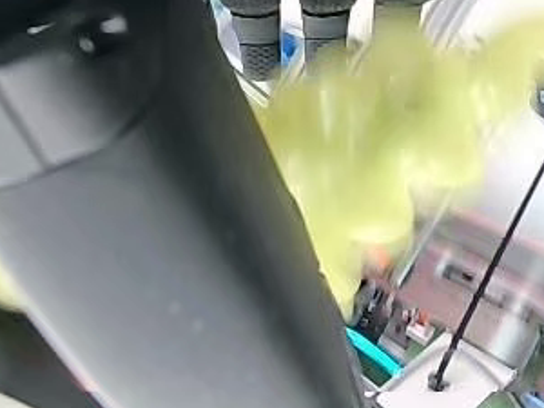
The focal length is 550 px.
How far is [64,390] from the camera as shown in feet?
0.517

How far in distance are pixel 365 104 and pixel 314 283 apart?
0.188ft

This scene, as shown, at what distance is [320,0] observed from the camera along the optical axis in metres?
0.125

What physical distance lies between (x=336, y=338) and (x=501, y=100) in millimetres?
68

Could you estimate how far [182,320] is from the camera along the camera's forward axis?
0.237 ft

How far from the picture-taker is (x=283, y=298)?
0.079 m

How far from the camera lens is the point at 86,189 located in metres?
0.060

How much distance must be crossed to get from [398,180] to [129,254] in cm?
7.0

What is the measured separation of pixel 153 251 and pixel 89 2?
1.14 inches

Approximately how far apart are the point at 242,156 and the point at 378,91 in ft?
0.221

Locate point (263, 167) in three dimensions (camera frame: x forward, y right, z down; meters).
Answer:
(0.076, -0.001, -0.005)

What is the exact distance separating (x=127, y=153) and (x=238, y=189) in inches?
0.65

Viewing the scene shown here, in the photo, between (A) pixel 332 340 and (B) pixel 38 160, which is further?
(A) pixel 332 340

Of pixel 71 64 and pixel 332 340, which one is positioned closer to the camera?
pixel 71 64

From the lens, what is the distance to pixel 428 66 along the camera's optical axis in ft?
0.420

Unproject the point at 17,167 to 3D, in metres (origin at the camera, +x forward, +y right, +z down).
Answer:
(0.058, -0.027, -0.004)

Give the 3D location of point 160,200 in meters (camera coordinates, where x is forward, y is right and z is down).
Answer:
(0.063, -0.013, -0.001)

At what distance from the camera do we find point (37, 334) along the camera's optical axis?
150mm

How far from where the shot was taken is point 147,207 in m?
0.063

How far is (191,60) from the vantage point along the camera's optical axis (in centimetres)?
6.3
